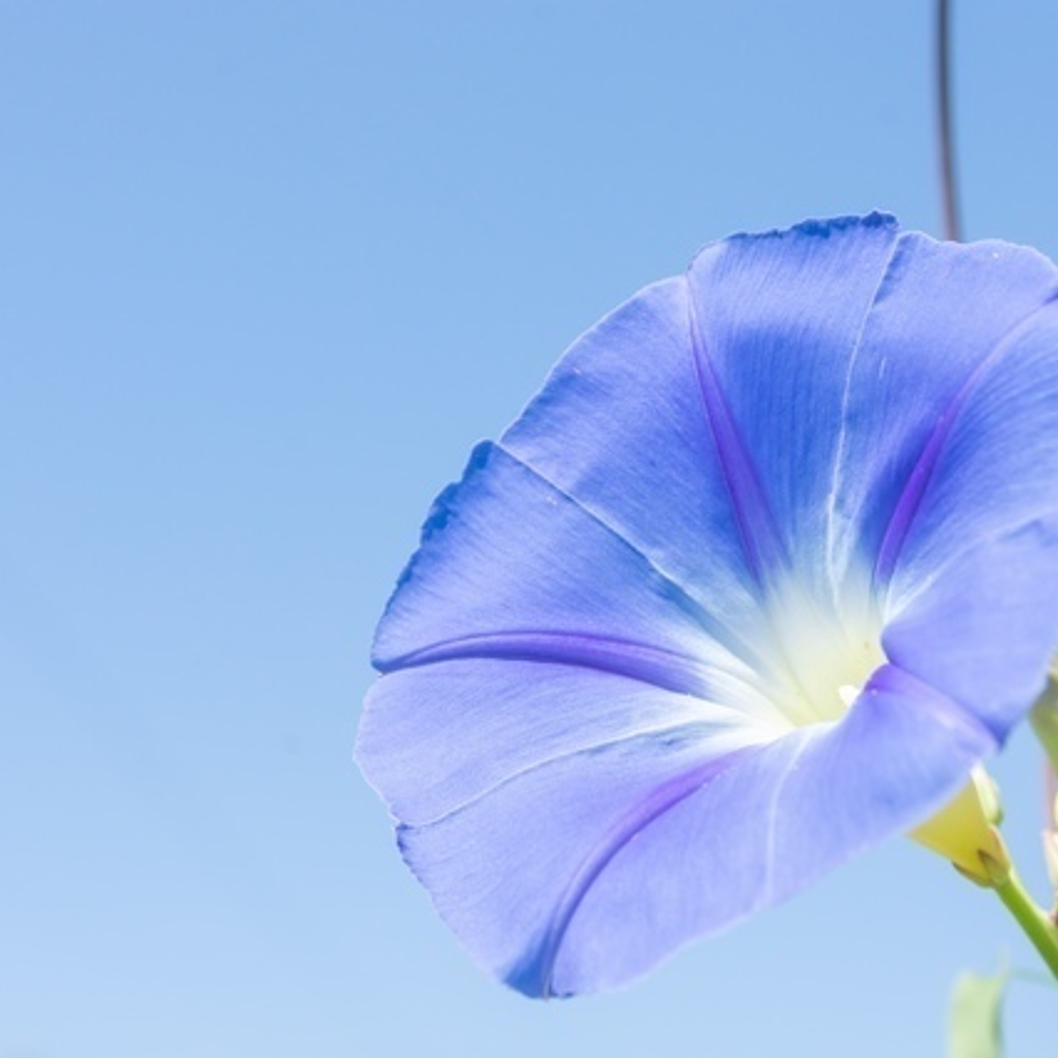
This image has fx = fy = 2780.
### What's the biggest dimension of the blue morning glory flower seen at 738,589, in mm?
79

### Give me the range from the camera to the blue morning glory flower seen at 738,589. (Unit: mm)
262

